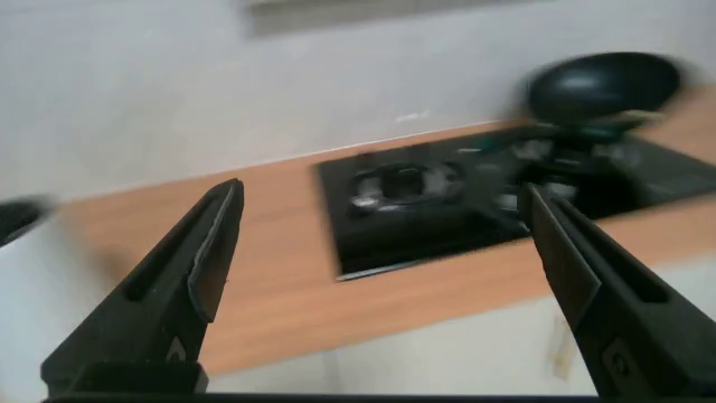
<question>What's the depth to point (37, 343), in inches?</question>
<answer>15.8in</answer>
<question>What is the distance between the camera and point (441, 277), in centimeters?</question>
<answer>52.4cm</answer>
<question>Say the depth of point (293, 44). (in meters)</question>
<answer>0.842m</answer>
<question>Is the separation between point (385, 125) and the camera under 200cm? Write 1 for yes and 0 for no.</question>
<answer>1</answer>
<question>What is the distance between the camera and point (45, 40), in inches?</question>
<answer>28.6in</answer>
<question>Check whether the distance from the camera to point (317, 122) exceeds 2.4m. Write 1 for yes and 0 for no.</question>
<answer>0</answer>
